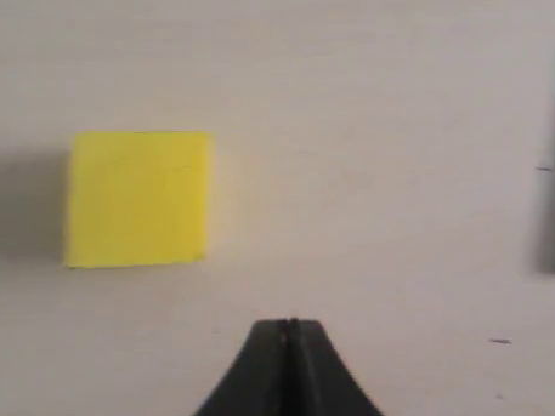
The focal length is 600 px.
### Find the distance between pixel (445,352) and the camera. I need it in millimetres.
339

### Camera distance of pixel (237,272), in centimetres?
32.7

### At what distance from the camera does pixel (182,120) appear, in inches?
12.8

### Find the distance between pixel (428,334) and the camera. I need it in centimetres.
33.8

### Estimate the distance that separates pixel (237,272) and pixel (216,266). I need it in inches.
0.5

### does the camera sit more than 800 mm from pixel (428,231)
Nope

